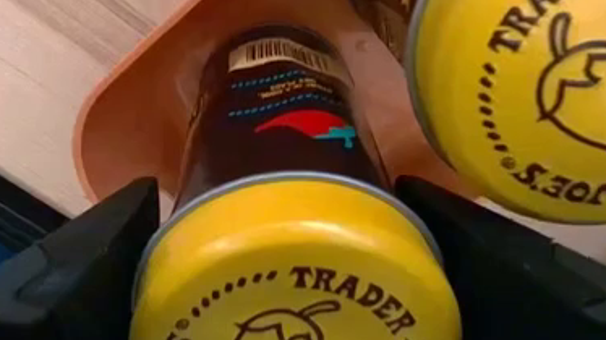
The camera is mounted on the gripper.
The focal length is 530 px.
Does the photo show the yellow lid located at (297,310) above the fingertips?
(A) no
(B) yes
A
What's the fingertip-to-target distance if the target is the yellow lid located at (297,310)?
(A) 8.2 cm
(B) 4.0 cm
B
